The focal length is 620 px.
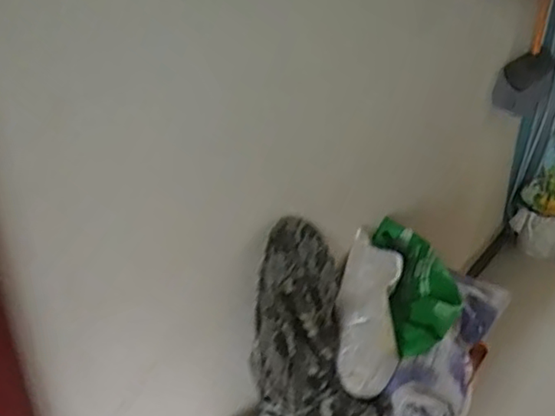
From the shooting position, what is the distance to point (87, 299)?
86.6cm

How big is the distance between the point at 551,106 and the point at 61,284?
191.8 cm

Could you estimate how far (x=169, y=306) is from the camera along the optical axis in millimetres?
955

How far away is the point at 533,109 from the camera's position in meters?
2.190

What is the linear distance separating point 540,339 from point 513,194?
57.4cm

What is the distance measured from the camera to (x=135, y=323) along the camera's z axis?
3.029ft

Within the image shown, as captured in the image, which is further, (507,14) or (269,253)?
(507,14)

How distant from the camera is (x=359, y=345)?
3.881 ft

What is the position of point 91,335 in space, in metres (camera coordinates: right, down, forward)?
(-0.261, 0.179, 0.881)

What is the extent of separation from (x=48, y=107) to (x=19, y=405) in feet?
1.304

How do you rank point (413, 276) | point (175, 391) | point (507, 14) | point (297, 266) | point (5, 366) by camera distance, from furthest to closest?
point (507, 14) > point (413, 276) > point (297, 266) > point (175, 391) > point (5, 366)

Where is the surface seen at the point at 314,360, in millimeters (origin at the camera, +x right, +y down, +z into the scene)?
(69, 280, 1129)

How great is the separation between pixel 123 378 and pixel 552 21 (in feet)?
6.076

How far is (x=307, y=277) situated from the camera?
3.881 ft

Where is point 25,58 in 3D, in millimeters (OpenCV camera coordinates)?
(-271, -161, 679)

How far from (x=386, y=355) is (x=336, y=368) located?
0.103 m

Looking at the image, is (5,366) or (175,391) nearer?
(5,366)

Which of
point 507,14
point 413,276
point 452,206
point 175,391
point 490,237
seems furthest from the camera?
point 490,237

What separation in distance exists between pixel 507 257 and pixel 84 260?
6.770 feet

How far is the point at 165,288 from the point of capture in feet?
3.093

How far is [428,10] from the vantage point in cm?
138.7

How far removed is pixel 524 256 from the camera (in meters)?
2.518

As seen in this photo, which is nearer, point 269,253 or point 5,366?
point 5,366
